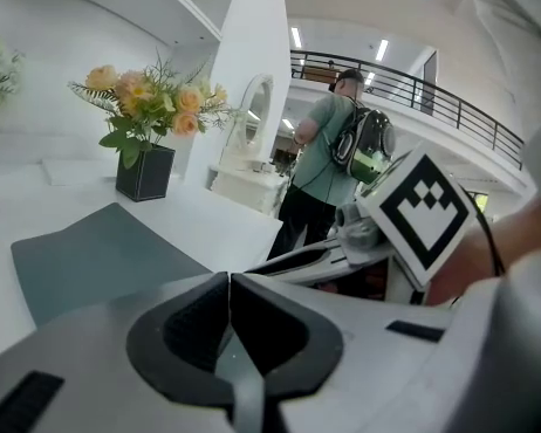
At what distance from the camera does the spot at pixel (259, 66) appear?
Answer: roughly 112.2 cm
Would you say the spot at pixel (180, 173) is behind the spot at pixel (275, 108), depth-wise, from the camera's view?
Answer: no
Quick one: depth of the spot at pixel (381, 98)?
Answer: roughly 318.1 cm
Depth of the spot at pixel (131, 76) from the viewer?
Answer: roughly 13.6 cm
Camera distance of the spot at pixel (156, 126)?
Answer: roughly 20.7 cm
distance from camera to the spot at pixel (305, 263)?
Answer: roughly 18.4 cm
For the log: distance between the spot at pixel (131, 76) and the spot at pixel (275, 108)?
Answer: roughly 202.2 cm
